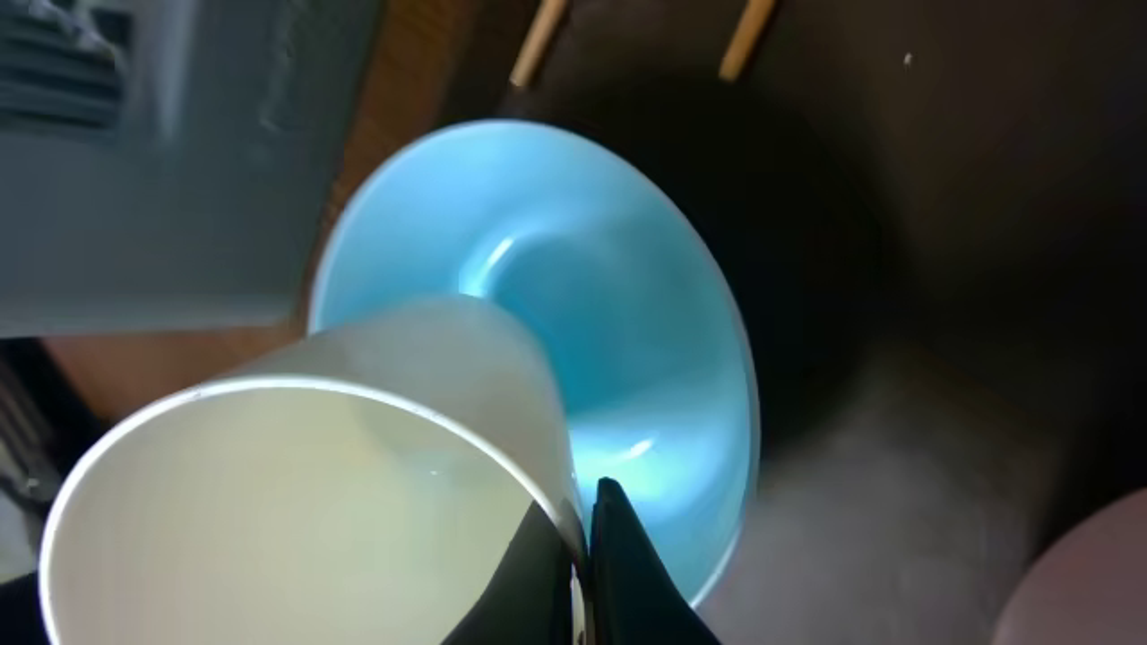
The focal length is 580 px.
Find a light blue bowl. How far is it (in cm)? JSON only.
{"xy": [508, 215], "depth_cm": 15.7}
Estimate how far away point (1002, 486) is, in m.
0.120
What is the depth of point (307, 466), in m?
0.126
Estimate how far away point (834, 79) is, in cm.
12.9
